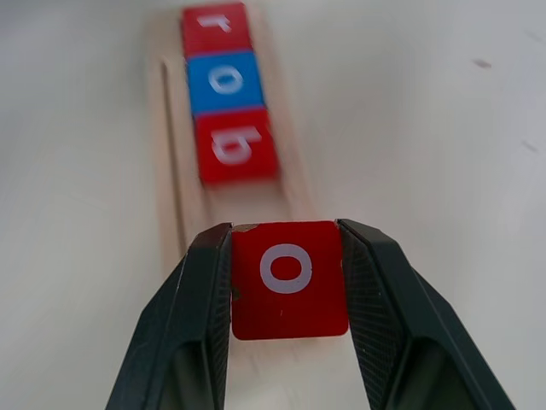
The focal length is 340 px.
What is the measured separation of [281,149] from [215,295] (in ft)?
0.277

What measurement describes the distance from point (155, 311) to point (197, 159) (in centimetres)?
7.5

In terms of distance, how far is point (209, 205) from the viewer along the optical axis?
0.428 feet

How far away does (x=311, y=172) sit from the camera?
0.138 meters

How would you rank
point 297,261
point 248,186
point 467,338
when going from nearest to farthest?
point 467,338
point 297,261
point 248,186

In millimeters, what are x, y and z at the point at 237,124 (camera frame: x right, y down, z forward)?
(-12, -31, 129)

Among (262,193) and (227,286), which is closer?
(227,286)

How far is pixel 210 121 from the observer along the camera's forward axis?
0.129m

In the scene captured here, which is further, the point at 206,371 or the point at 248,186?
the point at 248,186

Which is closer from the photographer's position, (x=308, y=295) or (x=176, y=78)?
(x=308, y=295)

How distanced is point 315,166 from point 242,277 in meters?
0.064

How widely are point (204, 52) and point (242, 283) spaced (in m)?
0.100

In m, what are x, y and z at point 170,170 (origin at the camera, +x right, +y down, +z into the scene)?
(-0.039, -0.014, 0.133)

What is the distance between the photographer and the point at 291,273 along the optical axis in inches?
3.63

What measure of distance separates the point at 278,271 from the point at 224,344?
0.080 feet

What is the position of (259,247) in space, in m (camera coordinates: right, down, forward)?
(-0.002, 0.012, 0.093)

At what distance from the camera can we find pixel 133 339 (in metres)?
0.060

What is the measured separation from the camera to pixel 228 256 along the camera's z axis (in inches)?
3.39

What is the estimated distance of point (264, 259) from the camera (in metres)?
0.092

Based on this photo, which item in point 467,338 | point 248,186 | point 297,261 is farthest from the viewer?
point 248,186

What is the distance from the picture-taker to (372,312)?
0.070m

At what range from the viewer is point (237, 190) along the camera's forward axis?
13.2cm
